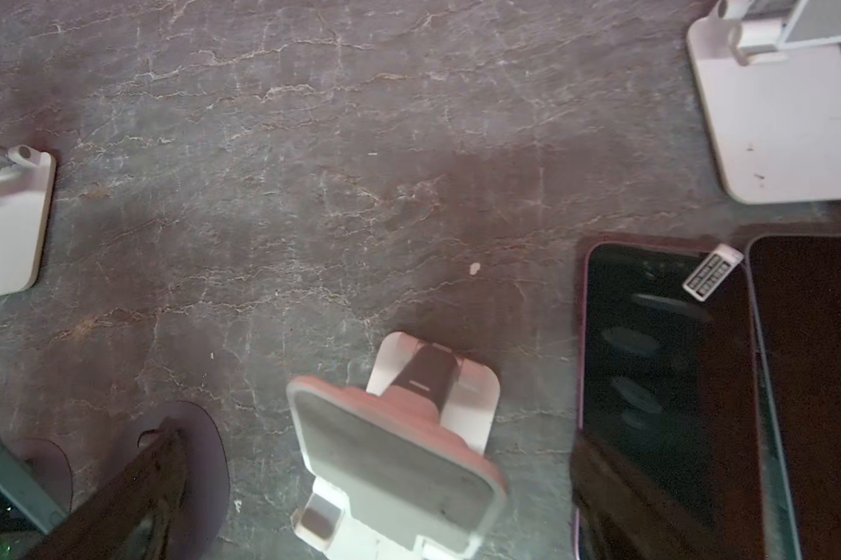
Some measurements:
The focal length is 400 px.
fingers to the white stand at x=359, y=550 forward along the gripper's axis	4.8 cm
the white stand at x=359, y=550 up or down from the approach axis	down
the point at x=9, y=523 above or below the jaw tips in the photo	below
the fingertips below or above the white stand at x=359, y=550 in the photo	above
